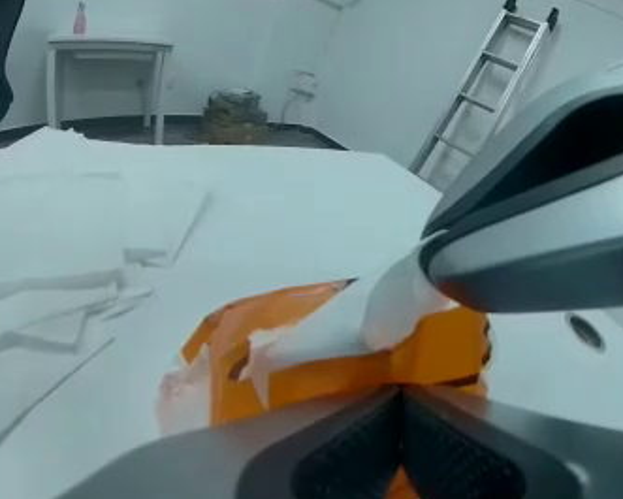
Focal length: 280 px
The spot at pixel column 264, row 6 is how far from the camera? 195 centimeters
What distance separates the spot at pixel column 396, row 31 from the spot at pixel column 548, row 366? 262 centimeters
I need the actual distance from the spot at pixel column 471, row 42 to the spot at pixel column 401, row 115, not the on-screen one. 78 centimeters
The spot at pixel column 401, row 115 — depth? 209 centimeters
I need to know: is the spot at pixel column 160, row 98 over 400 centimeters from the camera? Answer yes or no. no
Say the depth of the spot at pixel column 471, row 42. 153 centimeters
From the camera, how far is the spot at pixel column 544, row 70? 124 centimeters
